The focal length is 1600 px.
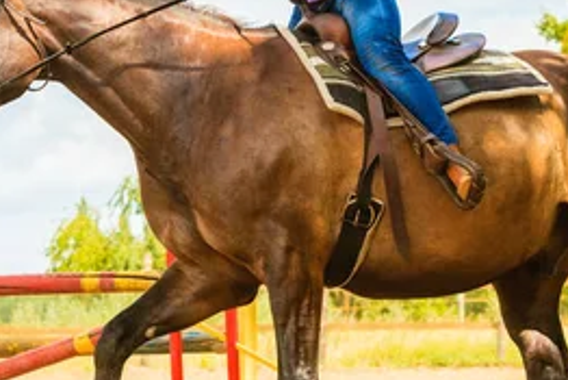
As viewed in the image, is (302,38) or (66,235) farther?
(66,235)

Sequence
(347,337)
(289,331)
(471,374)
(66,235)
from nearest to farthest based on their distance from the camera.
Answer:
(289,331), (471,374), (347,337), (66,235)

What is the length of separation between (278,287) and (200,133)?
0.69 m

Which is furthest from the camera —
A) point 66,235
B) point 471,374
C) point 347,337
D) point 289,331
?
point 66,235

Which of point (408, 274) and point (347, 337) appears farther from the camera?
point (347, 337)

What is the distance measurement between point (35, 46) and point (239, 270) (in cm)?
123

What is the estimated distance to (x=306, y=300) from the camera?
20.4 feet

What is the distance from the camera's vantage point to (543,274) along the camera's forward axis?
7.36 m

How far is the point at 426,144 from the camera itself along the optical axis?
21.1 feet

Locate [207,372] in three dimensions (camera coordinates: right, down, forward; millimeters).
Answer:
(-933, 2204, 19440)

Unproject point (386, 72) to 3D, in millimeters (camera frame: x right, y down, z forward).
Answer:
(415, -472, 6435)

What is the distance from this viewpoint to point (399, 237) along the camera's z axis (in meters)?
6.52

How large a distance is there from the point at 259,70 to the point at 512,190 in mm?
1200

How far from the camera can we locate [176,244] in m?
6.46

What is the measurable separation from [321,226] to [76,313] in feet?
59.6

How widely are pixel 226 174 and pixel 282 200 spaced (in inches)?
9.5

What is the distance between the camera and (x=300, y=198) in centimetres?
622

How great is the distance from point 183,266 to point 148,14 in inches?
41.3

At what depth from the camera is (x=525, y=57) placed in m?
7.40

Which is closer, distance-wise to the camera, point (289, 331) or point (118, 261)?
point (289, 331)

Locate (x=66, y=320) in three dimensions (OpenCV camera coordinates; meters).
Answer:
(-3.24, 1.93, 23.78)

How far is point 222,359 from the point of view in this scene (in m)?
21.6

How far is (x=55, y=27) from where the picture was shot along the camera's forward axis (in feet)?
20.8
